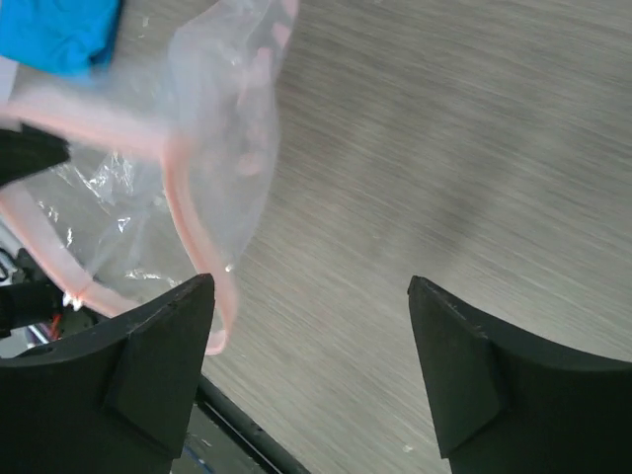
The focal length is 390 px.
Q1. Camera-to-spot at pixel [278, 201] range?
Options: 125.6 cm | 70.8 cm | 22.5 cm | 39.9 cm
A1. 39.9 cm

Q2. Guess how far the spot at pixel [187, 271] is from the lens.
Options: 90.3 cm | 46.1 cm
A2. 46.1 cm

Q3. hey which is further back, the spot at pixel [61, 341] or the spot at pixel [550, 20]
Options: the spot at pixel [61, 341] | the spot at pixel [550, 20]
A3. the spot at pixel [550, 20]

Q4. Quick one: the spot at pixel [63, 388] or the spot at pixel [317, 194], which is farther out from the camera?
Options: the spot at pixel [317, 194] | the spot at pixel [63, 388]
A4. the spot at pixel [317, 194]

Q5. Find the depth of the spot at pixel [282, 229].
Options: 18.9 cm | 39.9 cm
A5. 39.9 cm

